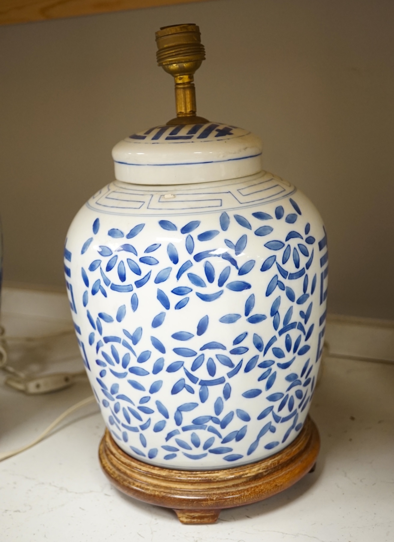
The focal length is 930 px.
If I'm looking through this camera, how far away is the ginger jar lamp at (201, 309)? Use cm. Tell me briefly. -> Along the camera's viewing axis, the ginger jar lamp at (201, 309) is 66.2 centimetres out.
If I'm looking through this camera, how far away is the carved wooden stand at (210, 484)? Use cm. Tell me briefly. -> Along the camera's viewing axis, the carved wooden stand at (210, 484) is 71.6 centimetres out.
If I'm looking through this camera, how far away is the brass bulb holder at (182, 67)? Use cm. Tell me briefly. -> Along the camera's viewing axis, the brass bulb holder at (182, 67) is 70.1 centimetres out.
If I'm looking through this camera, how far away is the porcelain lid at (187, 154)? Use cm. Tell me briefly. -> Along the camera's viewing axis, the porcelain lid at (187, 154) is 67.7 centimetres out.
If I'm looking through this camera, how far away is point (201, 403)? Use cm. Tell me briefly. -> Along the camera's viewing axis, point (201, 403) is 68.9 centimetres out.
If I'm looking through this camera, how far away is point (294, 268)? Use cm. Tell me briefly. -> Along the camera's viewing axis, point (294, 268) is 67.8 centimetres out.
